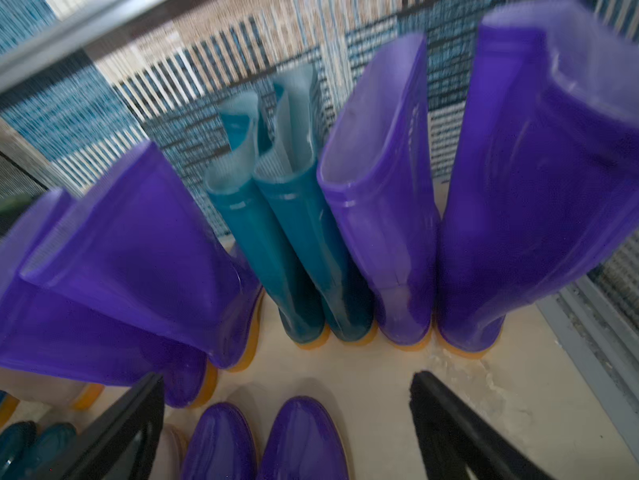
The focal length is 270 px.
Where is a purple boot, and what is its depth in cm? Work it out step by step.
Position in the image: (221, 455)
Endpoints: (190, 441), (253, 441)
Size in pixels = 253 - 190 = 63 px
Physical size ≈ 7.2 cm
Distance from the camera = focal length · physical size / size in pixels = 270 · 7.2 / 63 = 30.9 cm
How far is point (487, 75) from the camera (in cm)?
19.9
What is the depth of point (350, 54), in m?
0.384
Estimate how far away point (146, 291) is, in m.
0.250
